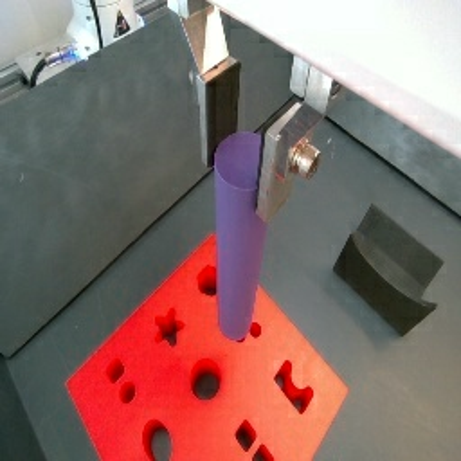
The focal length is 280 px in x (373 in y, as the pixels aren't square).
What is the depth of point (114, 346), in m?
0.332
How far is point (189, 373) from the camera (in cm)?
32.2
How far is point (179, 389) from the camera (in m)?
0.314
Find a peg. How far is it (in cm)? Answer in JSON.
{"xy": [240, 231], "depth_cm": 16.4}
